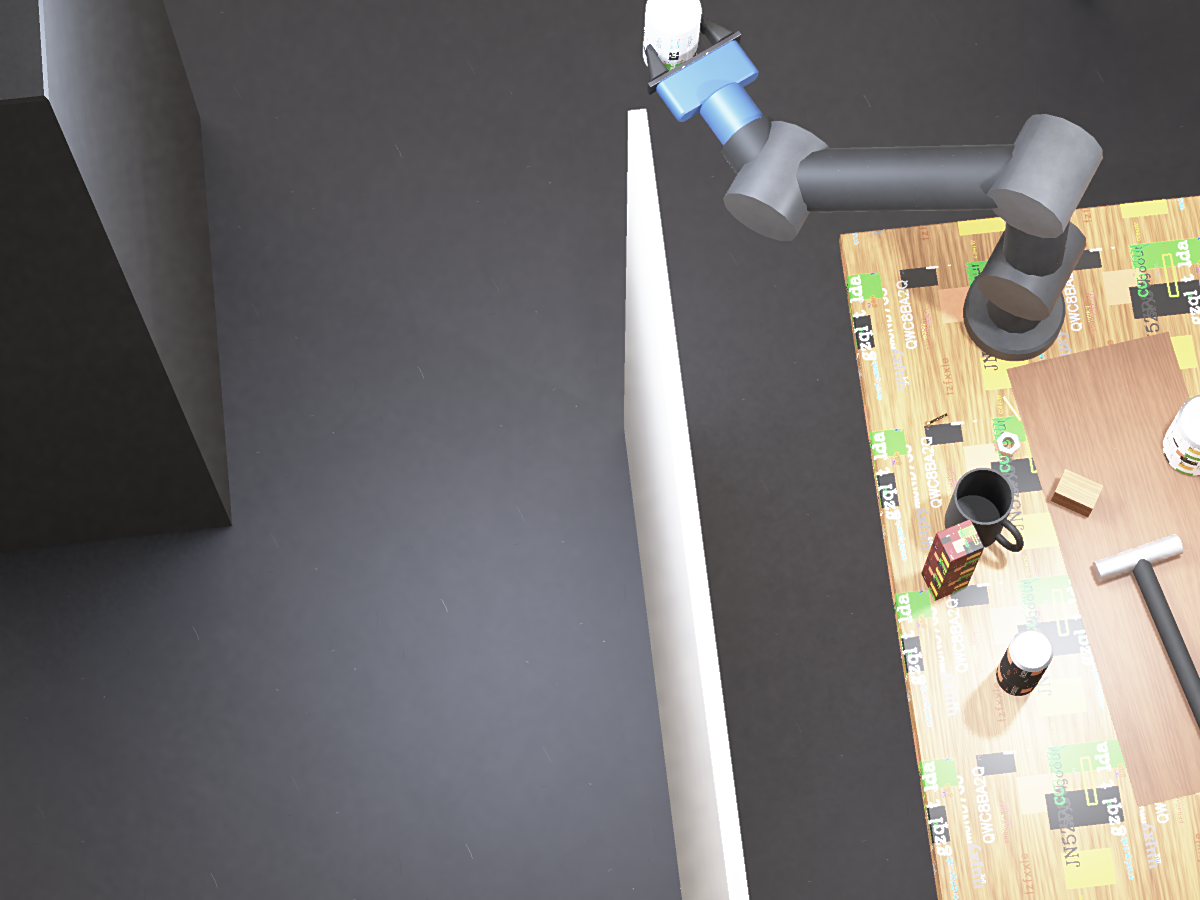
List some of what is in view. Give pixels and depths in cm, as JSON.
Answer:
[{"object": "nut", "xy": [1012, 439], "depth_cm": 370.0}]

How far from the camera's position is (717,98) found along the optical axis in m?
3.47

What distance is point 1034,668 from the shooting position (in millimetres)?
3481

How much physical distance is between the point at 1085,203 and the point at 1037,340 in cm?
93.6

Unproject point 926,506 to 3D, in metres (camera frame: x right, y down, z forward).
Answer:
(0.412, 0.071, 3.683)

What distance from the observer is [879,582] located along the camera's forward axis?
4.40 metres

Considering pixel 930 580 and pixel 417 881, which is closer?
pixel 930 580

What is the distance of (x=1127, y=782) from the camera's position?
11.722 ft

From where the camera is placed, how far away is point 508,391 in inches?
177.08

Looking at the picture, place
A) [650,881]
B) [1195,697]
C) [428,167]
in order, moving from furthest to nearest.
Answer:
[428,167]
[650,881]
[1195,697]

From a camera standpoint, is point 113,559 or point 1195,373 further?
point 113,559

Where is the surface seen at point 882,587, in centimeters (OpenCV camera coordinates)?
(42.6, 20.7, 439.9)

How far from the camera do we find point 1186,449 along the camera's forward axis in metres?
3.62

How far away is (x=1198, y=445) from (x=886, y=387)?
403mm

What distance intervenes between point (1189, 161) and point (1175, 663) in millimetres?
1264

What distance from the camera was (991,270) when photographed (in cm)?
355.2

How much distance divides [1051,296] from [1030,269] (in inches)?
2.10

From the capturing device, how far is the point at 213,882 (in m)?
4.26
